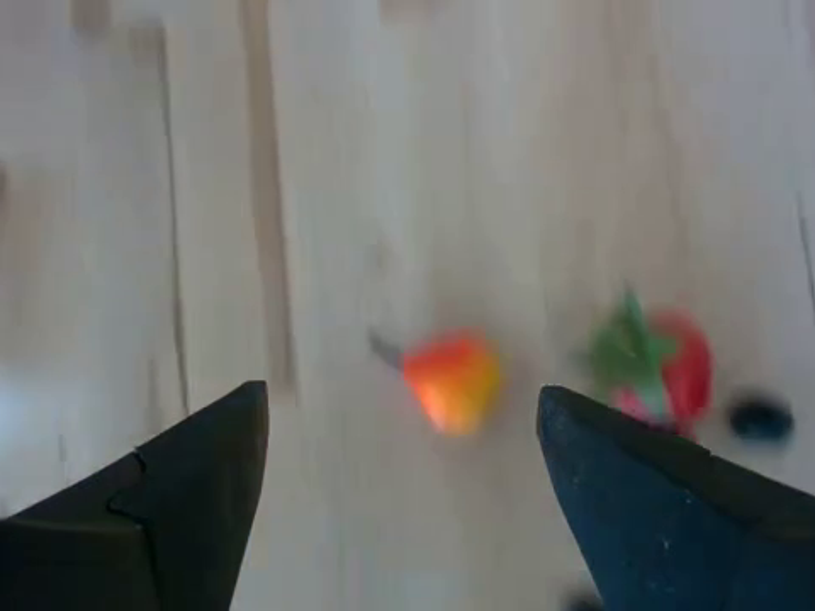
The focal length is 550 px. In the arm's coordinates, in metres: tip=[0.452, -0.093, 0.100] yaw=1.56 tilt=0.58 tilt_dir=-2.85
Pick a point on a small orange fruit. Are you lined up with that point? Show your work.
Small orange fruit: pixel (452, 377)
Spot straight below the gripper: (426, 411)
Gap right in the picture ≈ 0.008 m
Gap up in the picture ≈ 0.009 m
Picture right, in the arm's axes = (cos(yaw), sin(yaw)) = (cos(1.56), sin(1.56)) = (0.011, 1.000)
Picture up, in the arm's axes = (-sin(yaw), cos(yaw)) = (-1.000, 0.011)
Move = gap right × picture right + gap up × picture up = 0.008 × (0.011, 1.000) + 0.009 × (-1.000, 0.011) = (-0.009, 0.008) m
Goal = tip + move = (0.452, -0.093) + (-0.009, 0.008) = (0.443, -0.085) m
Length of the move = √((-0.009)² + 0.008²) = 0.012 m
Lined up (within 0.02 m)? 0.012 < 0.02, so yes
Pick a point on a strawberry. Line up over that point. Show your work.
Strawberry: pixel (651, 367)
Spot straight below the gripper: (426, 411)
Gap right in the picture ≈ 0.062 m
Gap up in the picture ≈ 0.011 m
Picture right, in the arm's axes = (cos(yaw), sin(yaw)) = (cos(1.56), sin(1.56)) = (0.011, 1.000)
Picture up, in the arm's axes = (-sin(yaw), cos(yaw)) = (-1.000, 0.011)
Move = gap right × picture right + gap up × picture up = 0.062 × (0.011, 1.000) + 0.011 × (-1.000, 0.011) = (-0.010, 0.062) m
Goal = tip + move = (0.452, -0.093) + (-0.010, 0.062) = (0.442, -0.031) m
Length of the move = √((-0.010)² + 0.062²) = 0.063 m
Lined up to begin with (within 0.02 m)? 0.063 ≥ 0.02, so no
